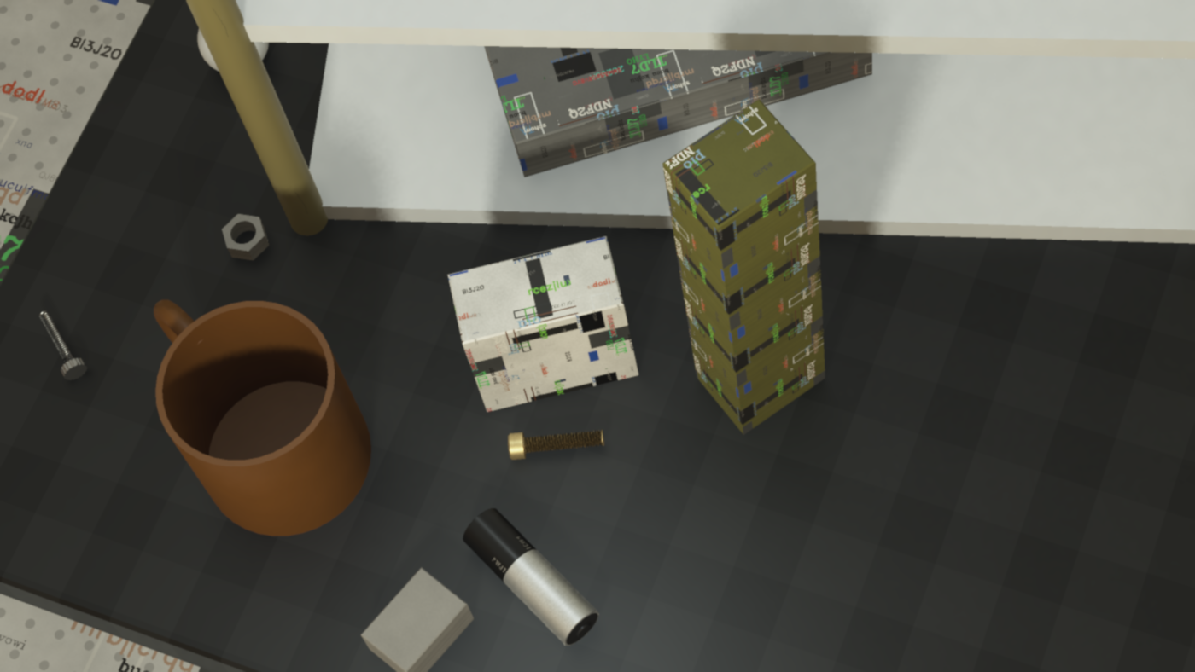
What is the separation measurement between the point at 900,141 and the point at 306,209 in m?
0.289

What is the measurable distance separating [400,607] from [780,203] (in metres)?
0.267

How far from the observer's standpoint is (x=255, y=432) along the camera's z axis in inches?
44.32

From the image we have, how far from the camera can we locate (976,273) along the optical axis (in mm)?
1127

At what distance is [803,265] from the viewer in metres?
0.997

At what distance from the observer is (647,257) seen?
3.770ft

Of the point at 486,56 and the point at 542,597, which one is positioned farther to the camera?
the point at 486,56

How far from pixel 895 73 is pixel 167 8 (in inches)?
15.00

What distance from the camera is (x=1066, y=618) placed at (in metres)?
1.050

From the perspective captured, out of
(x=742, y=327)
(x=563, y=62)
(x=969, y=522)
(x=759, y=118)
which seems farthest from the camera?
(x=563, y=62)

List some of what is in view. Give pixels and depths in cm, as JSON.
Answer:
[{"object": "nut", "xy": [240, 228], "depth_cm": 117.4}, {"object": "battery", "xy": [530, 576], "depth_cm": 106.2}]

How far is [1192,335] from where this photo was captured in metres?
1.102

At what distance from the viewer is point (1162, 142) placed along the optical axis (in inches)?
44.55

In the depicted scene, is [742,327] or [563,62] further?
[563,62]

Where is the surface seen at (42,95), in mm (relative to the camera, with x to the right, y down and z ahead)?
(-467, -202, 1997)

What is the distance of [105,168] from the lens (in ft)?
3.947

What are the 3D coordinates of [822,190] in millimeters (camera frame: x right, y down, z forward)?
(108, -70, 1140)

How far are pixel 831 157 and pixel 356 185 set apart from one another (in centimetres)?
23.3
